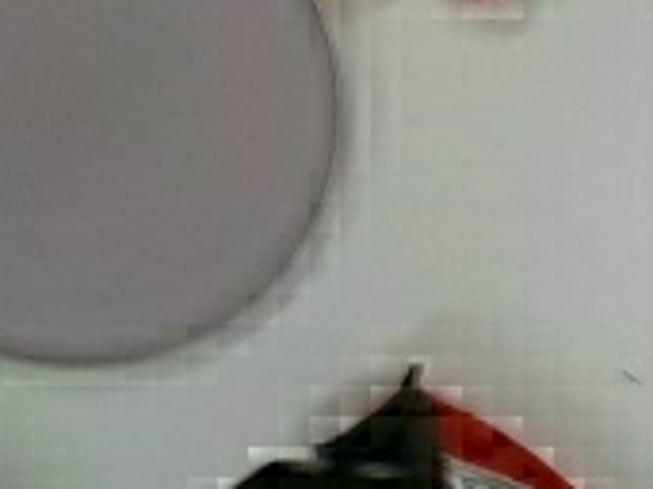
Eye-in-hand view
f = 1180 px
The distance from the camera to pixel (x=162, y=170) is 0.554 meters.
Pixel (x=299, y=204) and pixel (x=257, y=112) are 0.047 meters apart.
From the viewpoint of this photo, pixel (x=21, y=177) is 0.548 meters away.
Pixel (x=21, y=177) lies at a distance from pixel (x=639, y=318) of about 0.309 meters.
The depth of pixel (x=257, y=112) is 0.555 meters.
